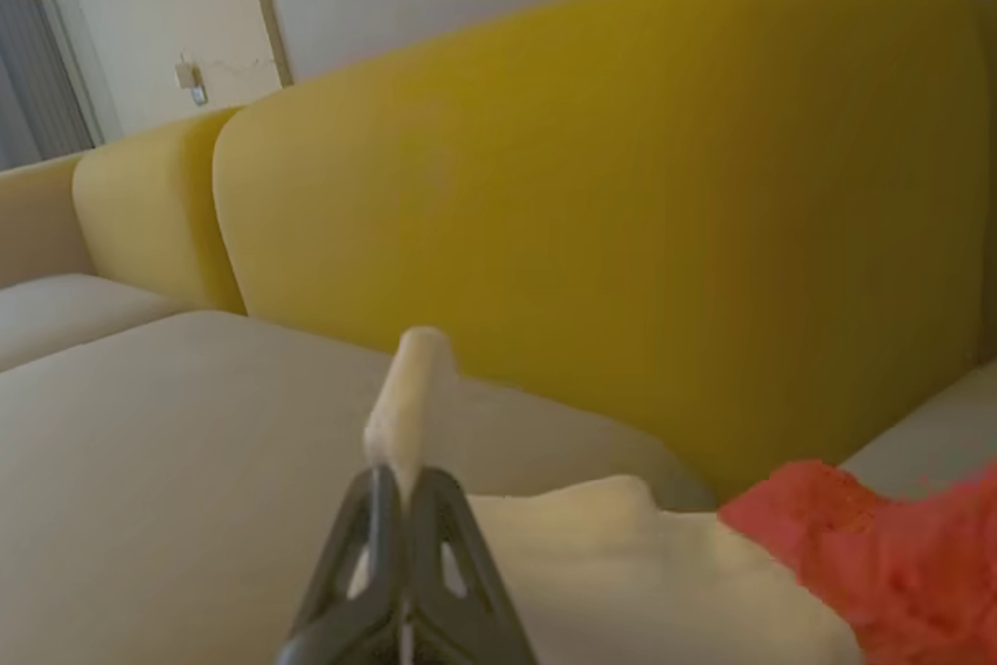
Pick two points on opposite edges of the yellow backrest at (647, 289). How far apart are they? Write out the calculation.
True size: about 43.0 cm
Opposite edges: (558, 1), (705, 473)
Apparent size = sqrt((705 - 558)^2 + (473 - 1)^2) = 494 px
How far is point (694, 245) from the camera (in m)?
0.61
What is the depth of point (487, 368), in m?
0.88
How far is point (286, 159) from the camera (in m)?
1.16
